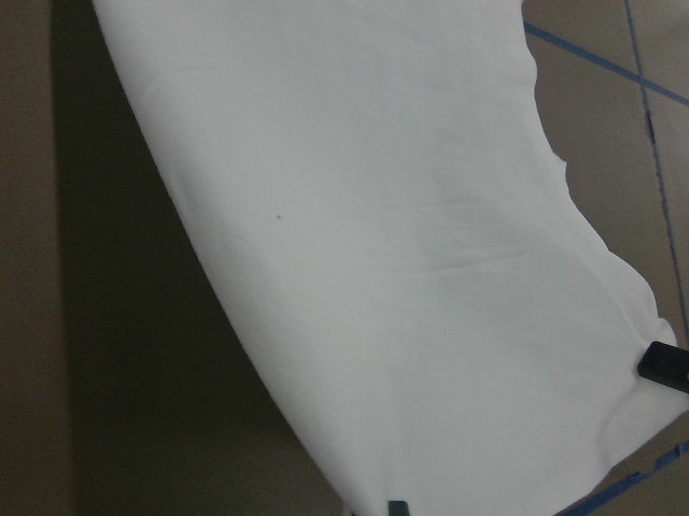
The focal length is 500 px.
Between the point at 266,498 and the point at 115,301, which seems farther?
the point at 266,498

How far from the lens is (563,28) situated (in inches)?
16.64

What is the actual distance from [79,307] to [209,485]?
0.272 feet

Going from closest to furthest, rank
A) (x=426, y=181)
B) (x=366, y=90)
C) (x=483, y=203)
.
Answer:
(x=366, y=90) < (x=426, y=181) < (x=483, y=203)

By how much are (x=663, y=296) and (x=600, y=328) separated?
16.0 cm

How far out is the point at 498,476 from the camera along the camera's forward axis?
0.260 metres

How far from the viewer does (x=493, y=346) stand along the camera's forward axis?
28.7 cm

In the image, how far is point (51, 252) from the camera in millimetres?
175

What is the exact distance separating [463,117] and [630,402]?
8.45 inches

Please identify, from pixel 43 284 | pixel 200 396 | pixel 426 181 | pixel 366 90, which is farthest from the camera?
pixel 426 181

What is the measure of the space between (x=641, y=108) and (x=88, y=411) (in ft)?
1.739

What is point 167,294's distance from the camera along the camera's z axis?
0.643ft

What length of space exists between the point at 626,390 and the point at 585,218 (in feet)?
0.431

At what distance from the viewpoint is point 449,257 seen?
293 mm

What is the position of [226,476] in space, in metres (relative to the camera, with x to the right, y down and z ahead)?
(-0.047, 0.085, 0.197)

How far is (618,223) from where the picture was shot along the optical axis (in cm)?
41.7

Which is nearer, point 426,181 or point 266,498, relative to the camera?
point 266,498

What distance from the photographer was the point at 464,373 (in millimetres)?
270

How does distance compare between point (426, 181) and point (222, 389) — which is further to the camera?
point (426, 181)

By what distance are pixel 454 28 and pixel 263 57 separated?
0.493 feet

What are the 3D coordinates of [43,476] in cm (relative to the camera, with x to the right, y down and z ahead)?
(-9.9, 7.1, 16.3)

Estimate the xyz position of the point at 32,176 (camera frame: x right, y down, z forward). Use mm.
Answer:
(-110, -30, 176)

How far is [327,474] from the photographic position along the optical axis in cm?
17.9
